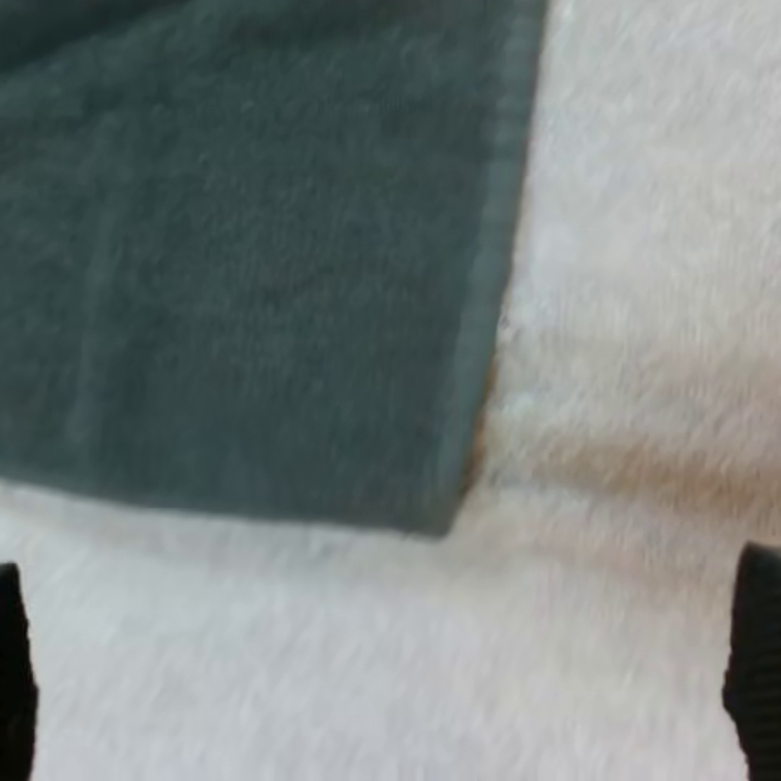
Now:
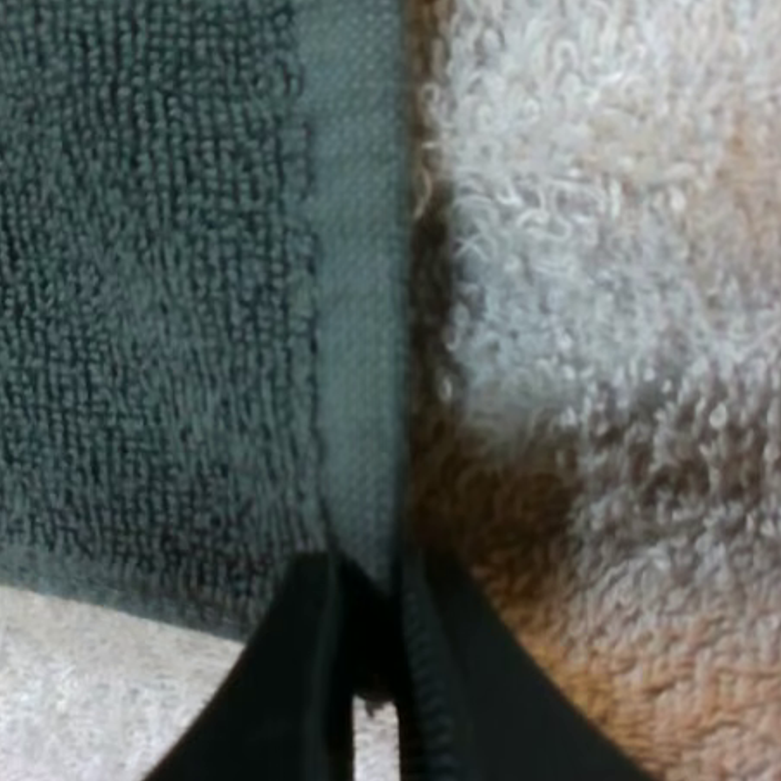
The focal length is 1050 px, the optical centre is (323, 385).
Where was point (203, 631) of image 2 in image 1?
[375, 576]
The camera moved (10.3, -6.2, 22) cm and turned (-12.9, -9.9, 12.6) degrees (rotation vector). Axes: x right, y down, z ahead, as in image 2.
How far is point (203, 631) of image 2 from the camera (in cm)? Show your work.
In image 1: (375, 576)
Lens distortion: small
Without the rotation = (375, 576) rotated by (12.9, 9.9, -12.6) degrees = (573, 304)
Parallax in x = 573 - 203 = 370 px
Pixels from centre = 573 - 323 = 250 px
Depth = (focal length × move right - pixels from centre × move ahead) / parallax = (1050 × 10.3 - 250 × 22) / 370 = (10815 - 5500) / 370 = 5315 / 370 = 14.4 cm
